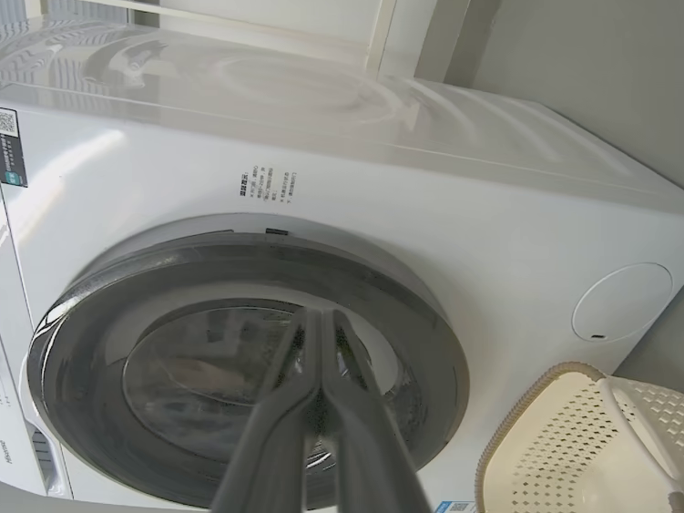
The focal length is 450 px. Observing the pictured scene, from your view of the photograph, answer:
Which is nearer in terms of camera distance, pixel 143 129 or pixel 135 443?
pixel 143 129

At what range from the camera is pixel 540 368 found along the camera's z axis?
20.48 inches

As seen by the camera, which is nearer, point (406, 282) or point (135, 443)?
point (406, 282)

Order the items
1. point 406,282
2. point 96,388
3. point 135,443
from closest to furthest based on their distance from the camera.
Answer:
point 406,282 < point 96,388 < point 135,443

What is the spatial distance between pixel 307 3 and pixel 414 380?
35.75 inches

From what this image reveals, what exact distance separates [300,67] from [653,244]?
453mm

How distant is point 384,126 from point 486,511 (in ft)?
1.587

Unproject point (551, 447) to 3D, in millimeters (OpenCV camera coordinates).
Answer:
(256, 234, 563)

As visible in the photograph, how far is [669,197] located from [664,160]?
10.7 cm

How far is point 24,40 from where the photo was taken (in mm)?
434

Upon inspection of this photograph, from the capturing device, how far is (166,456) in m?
0.548

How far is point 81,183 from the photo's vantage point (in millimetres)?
347

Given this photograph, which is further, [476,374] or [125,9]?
[125,9]

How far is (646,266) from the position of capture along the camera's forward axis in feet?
1.477

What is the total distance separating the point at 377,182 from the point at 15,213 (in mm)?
311

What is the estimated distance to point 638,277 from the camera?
0.457 m

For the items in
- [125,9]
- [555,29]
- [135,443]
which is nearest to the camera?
[135,443]

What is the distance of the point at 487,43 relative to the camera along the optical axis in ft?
3.195

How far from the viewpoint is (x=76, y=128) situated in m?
0.324

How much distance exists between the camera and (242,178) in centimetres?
36.0

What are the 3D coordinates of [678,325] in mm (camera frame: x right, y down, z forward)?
(361, 75, 498)

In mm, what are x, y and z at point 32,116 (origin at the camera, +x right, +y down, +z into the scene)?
(-235, -107, 315)

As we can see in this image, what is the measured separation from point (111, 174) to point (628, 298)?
50.7cm
